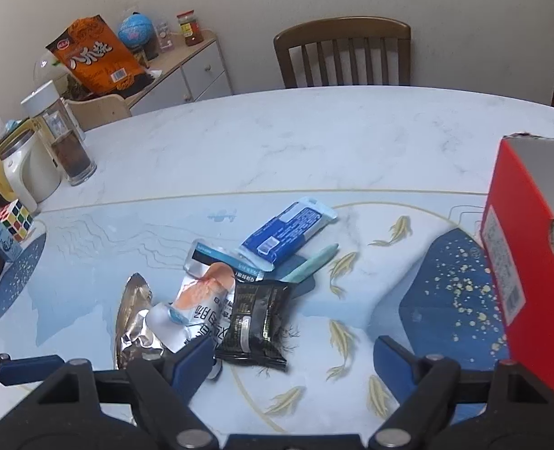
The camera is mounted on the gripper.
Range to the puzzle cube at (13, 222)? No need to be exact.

About 46 centimetres

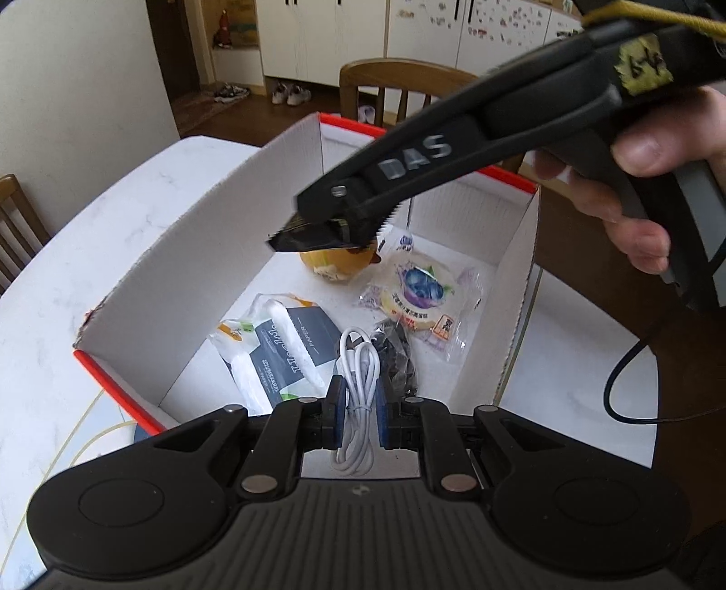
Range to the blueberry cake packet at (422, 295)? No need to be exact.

About 25 centimetres

